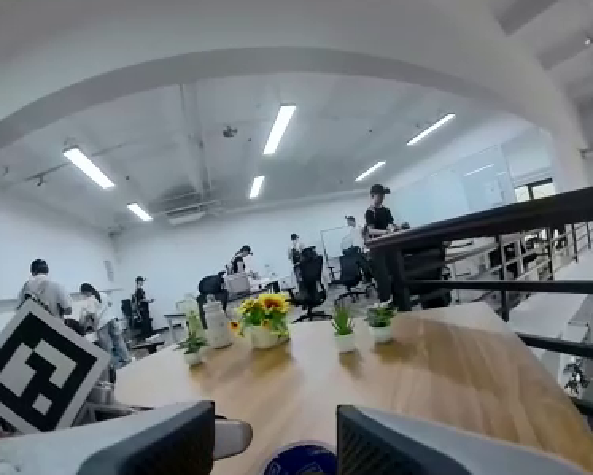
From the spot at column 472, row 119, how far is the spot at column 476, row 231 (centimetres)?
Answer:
517.9 cm
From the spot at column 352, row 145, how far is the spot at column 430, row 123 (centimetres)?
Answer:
165.3 cm
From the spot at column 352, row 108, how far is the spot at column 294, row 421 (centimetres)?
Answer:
459.9 cm
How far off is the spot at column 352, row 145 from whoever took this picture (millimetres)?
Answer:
5219 mm
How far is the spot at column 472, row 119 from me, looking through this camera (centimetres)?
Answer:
423.4 cm
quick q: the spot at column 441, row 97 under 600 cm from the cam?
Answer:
Yes
